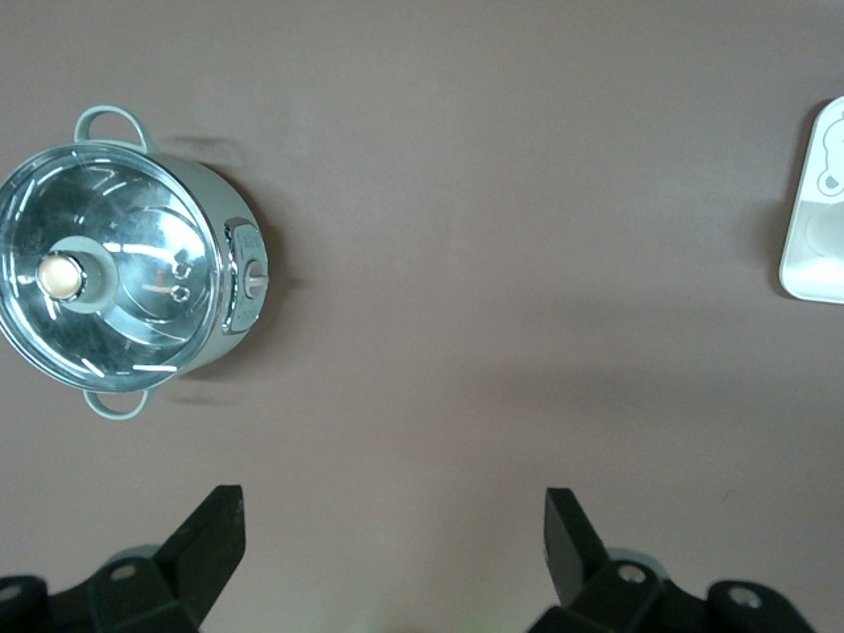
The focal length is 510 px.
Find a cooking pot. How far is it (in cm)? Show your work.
Position in the image: (133, 253)
Edge pixels: (26, 357), (212, 171)
Size in the image = sqrt((212 - 26)**2 + (357 - 171)**2) = 263 px
Real size ~ 26.1 cm
Depth = focal length * real size / size in the image = 510 * 26.1 / 263 = 50.6 cm
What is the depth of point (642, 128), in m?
0.566
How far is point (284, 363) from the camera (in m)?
0.635
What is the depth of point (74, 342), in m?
0.520
